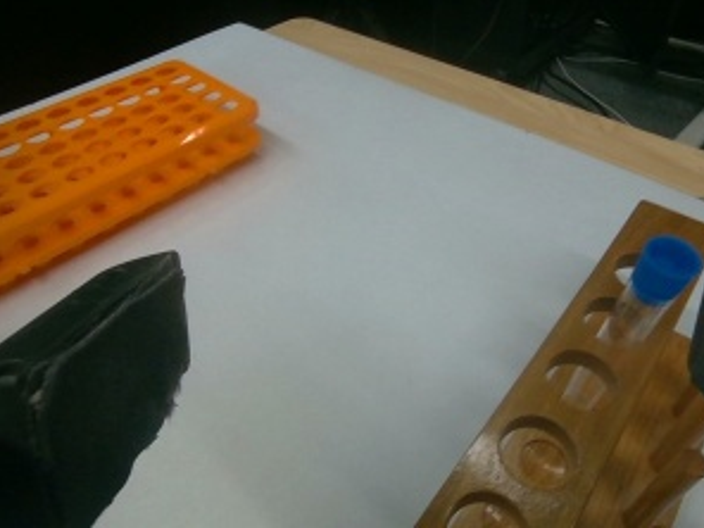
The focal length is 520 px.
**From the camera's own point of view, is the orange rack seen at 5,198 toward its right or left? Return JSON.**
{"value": "left"}

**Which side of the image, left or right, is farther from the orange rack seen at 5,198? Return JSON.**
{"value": "right"}

